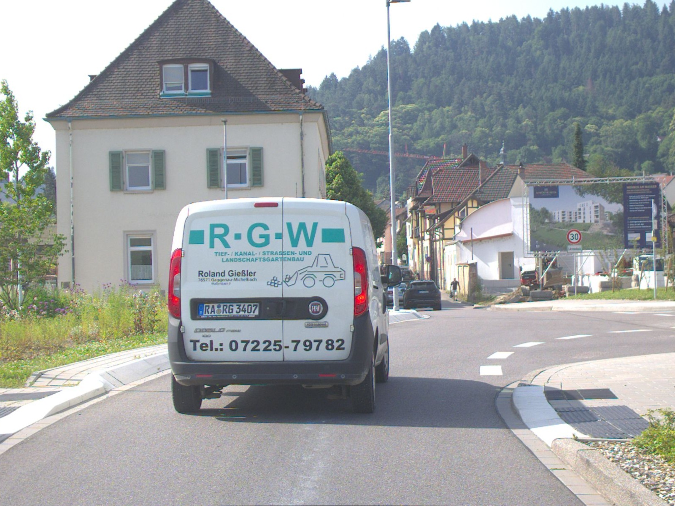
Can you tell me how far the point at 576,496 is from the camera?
27.9ft

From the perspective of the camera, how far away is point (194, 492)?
28.0 feet

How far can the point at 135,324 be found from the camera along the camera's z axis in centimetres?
2658

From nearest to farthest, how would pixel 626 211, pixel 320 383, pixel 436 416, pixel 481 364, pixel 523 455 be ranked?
pixel 523 455 < pixel 320 383 < pixel 436 416 < pixel 481 364 < pixel 626 211

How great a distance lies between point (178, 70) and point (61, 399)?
5068 centimetres

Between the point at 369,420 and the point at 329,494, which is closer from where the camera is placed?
the point at 329,494

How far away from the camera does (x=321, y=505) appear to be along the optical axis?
26.9 ft

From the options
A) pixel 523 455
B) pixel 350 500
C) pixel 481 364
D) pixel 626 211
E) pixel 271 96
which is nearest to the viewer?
pixel 350 500

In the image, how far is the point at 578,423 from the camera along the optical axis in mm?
11623

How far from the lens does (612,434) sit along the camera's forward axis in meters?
10.8

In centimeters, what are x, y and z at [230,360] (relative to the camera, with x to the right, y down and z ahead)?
(-87, 86, 1167)

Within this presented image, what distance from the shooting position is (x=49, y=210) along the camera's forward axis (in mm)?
38272

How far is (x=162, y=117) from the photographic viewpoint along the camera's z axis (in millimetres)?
62117

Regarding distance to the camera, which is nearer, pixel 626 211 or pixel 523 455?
pixel 523 455

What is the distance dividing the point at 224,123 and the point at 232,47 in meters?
3.95

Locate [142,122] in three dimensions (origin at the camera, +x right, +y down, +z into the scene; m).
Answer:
(-8.40, -5.60, 62.12)

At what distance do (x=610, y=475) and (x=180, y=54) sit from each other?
2253 inches

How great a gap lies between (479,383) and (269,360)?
4.40 meters

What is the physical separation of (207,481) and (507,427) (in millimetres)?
3442

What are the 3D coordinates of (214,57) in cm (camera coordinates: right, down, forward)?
(-532, -842, 6262)

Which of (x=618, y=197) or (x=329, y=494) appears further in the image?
(x=618, y=197)

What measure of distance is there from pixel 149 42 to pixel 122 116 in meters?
4.25

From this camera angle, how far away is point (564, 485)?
349 inches
